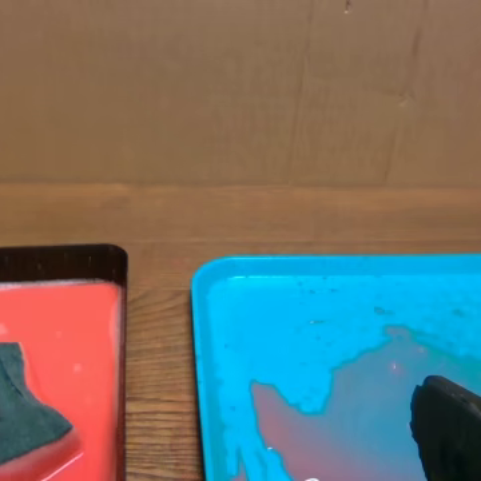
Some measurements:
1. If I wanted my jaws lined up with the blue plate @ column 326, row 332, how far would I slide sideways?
10.1 cm to the right.
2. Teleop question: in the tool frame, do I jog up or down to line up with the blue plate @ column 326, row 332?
Down.
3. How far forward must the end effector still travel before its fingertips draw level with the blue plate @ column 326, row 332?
21.6 cm.
